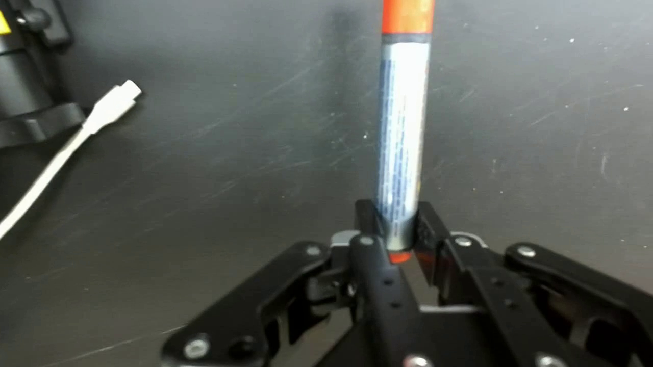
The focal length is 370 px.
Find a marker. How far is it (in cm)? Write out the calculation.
Location: (402, 138)
Edge pixels: (379, 127), (424, 129)
Apparent size = sqrt((424 - 379)^2 + (129 - 127)^2) = 45 px
Real size: about 1.8 cm
Depth = focal length * real size / apparent size = 370 * 1.8 / 45 = 14.8 cm
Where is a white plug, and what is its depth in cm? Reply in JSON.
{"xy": [112, 105], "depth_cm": 19.3}
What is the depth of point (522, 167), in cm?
22.7
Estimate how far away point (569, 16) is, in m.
0.196
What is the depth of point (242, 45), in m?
0.193
